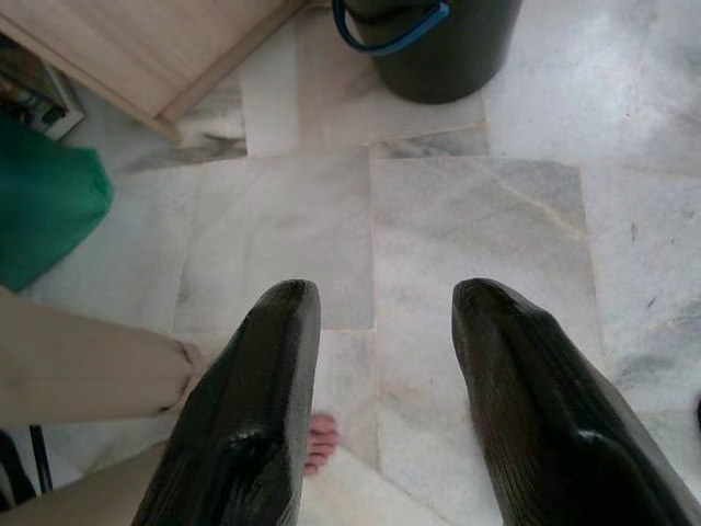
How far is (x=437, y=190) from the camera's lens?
2.425 feet

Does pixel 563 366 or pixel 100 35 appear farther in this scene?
pixel 100 35

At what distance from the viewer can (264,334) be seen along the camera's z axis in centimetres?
7.1

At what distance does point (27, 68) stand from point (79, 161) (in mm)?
257

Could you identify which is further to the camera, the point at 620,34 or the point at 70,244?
the point at 70,244

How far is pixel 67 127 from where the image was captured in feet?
3.17

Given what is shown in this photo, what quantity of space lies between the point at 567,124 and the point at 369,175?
33.0cm

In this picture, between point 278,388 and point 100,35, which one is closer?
point 278,388

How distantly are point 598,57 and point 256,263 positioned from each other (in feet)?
2.21

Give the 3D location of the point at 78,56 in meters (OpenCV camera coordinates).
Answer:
(-0.402, -0.300, 0.655)

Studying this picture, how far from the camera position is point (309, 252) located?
0.78 m

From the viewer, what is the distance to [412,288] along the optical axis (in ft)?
2.34

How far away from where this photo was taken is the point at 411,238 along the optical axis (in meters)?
0.73

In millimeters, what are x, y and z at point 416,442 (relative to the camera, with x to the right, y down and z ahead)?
(97, 271, 666)

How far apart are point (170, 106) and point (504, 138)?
2.021 ft

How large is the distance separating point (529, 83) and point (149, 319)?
798 mm

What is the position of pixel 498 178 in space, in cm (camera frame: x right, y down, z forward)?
(23.6, -13.3, 71.7)

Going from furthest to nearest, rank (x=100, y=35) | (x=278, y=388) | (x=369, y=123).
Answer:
(x=369, y=123)
(x=100, y=35)
(x=278, y=388)

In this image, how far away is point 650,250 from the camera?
64.2 centimetres

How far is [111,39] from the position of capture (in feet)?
2.18

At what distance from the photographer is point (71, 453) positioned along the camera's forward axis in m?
0.85

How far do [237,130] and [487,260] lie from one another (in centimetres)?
52.9

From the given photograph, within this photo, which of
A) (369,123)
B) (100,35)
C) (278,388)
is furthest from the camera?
(369,123)
